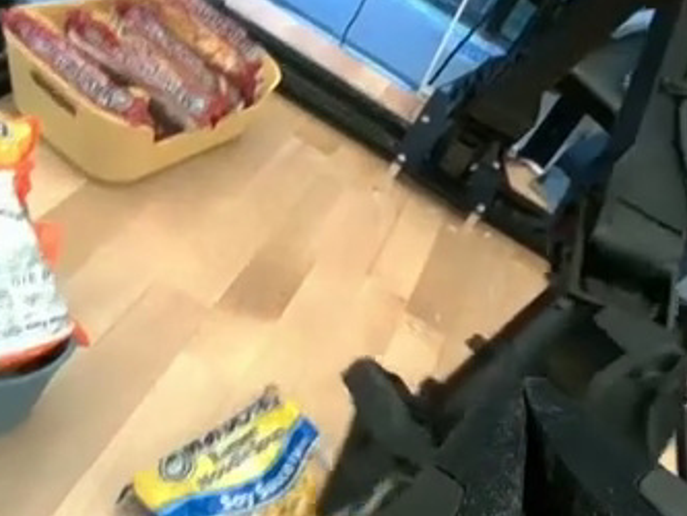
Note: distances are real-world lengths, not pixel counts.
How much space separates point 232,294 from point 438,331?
0.20 meters

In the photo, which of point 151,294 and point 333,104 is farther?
point 333,104

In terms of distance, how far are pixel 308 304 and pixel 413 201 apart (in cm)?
22.8

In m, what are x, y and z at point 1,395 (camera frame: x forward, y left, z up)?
(0.381, 0.178, -0.073)

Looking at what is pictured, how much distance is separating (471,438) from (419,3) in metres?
3.59

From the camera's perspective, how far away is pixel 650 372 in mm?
316

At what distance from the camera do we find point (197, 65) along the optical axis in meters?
0.60

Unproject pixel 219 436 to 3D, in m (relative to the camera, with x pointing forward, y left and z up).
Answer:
(0.456, 0.080, -0.119)

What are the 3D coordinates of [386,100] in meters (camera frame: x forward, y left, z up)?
(0.869, -0.058, 0.202)

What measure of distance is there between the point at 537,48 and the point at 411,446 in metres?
0.43

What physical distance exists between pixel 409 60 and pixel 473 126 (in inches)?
91.38

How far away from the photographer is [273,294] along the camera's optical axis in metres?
0.59

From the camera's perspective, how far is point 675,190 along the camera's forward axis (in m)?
0.38

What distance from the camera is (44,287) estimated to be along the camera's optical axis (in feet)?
1.30

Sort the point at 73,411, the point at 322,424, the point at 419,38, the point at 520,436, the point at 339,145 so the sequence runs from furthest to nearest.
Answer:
1. the point at 419,38
2. the point at 339,145
3. the point at 322,424
4. the point at 73,411
5. the point at 520,436

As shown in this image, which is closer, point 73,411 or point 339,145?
point 73,411

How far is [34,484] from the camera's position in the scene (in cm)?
41.6

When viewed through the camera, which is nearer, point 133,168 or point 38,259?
point 38,259

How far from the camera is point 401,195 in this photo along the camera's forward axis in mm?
763

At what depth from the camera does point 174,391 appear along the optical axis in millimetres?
489

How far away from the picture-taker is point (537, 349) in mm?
375

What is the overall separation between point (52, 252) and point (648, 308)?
36.6 cm

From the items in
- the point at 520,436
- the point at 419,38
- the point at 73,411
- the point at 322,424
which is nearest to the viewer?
the point at 520,436
